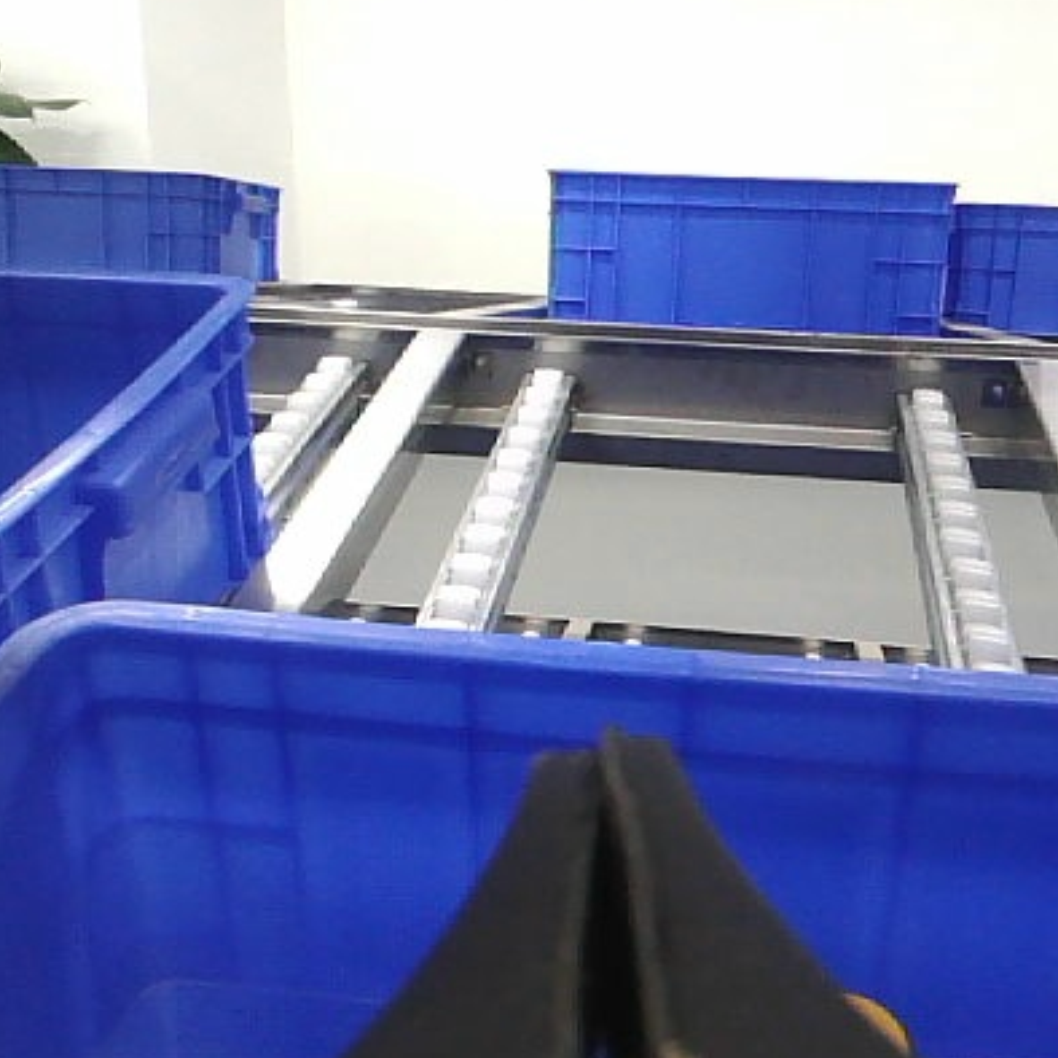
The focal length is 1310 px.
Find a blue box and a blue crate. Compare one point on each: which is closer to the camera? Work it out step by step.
Blue box: at (648, 248), depth ≈ 130.8 cm
Blue crate: at (159, 863), depth ≈ 45.8 cm
Depths: 45.8 < 130.8
Answer: blue crate
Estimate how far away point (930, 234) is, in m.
1.28
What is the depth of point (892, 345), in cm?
99.5
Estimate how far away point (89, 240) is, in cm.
168.2
